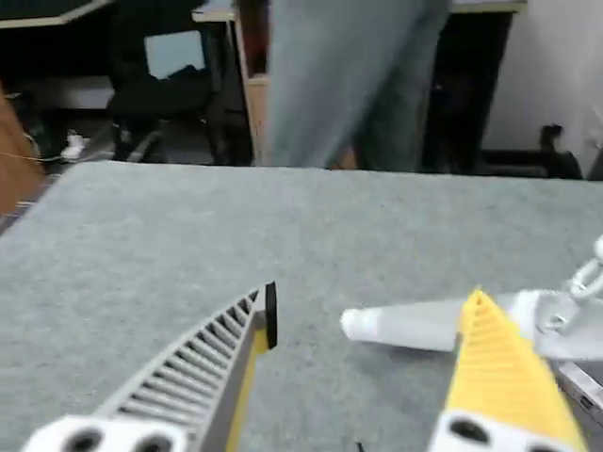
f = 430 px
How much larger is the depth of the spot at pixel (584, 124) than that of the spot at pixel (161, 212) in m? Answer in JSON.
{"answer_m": 0.984}
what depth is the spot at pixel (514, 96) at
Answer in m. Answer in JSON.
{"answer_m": 1.643}
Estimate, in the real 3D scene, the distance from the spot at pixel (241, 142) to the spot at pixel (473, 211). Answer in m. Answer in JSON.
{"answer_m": 1.571}
